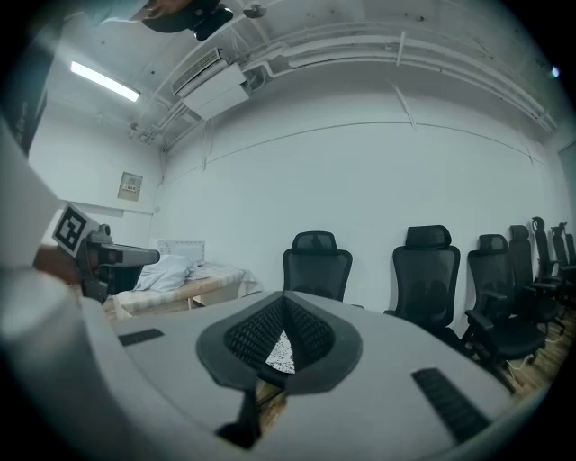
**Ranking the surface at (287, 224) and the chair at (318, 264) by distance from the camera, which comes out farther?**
the surface at (287, 224)

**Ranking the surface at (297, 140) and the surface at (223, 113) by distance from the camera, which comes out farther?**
the surface at (223, 113)

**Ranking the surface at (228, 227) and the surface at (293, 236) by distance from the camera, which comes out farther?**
the surface at (228, 227)

